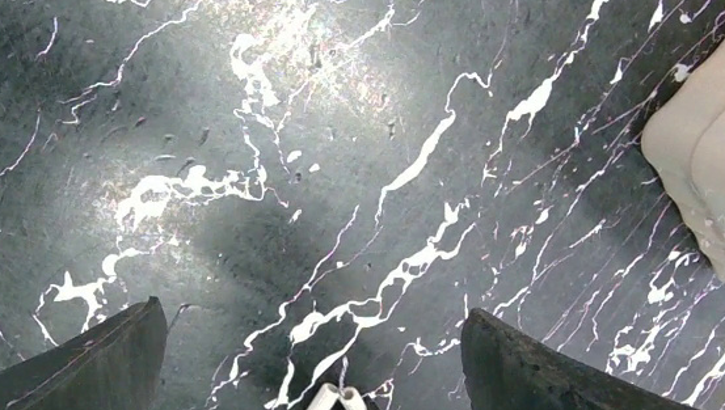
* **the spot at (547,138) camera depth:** 12 inches
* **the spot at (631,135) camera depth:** 13 inches
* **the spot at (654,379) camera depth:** 17 inches
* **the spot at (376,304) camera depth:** 12 inches
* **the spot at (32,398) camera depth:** 3 inches
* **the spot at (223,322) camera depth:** 11 inches
